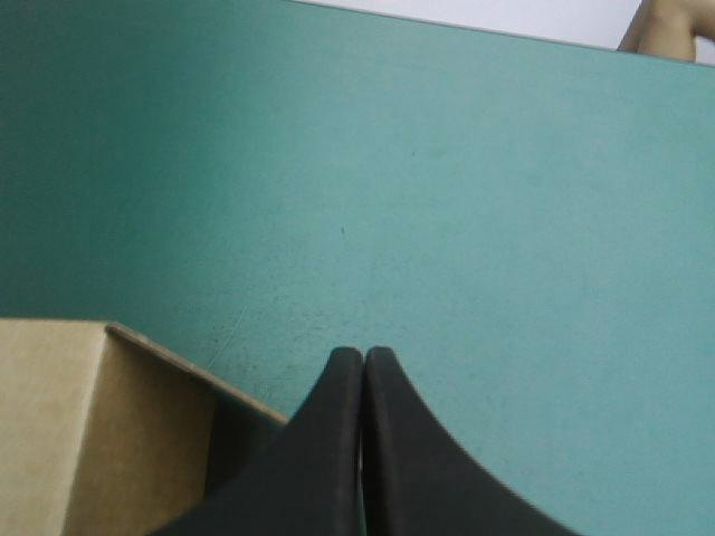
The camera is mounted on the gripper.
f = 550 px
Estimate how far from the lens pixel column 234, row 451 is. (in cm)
Depth: 34.5 cm.
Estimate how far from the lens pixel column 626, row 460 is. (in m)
Close to 0.360 m.
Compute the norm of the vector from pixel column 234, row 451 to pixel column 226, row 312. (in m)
About 0.091 m apart.
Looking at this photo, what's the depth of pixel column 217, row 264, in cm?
39.5 cm.
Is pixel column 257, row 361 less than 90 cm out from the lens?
Yes
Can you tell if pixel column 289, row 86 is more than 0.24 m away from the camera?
Yes
